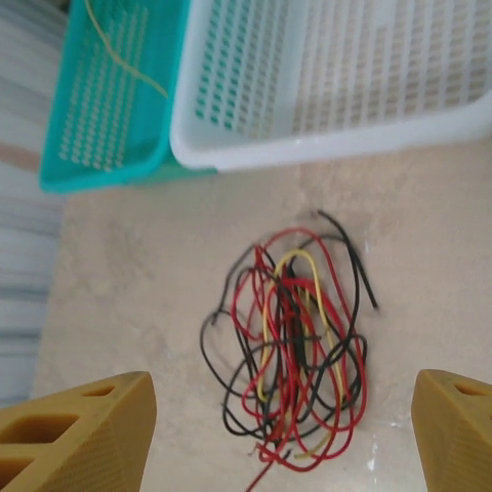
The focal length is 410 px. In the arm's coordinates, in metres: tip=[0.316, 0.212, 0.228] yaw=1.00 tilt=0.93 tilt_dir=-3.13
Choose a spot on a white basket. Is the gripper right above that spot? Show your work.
White basket: pixel (288, 81)
Spot straight below the gripper: (484, 366)
Gap right in the picture ≈ -0.139 m
Gap up in the picture ≈ 0.265 m
Picture right, in the arm's axes = (cos(yaw), sin(yaw)) = (cos(1.00), sin(1.00)) = (0.540, 0.841)
Picture up, in the arm's axes = (-sin(yaw), cos(yaw)) = (-0.841, 0.540)
Move = gap right · picture right + gap up · picture up = -0.139 · (0.540, 0.841) + 0.265 · (-0.841, 0.540) = (-0.298, 0.026) m
Goal = tip + move = (0.316, 0.212) + (-0.298, 0.026) = (0.018, 0.238) m
Distance to move = √((-0.298)² + 0.026²) = 0.299 m
Lined up (within 0.02 m)? 0.299 ≥ 0.02, so no
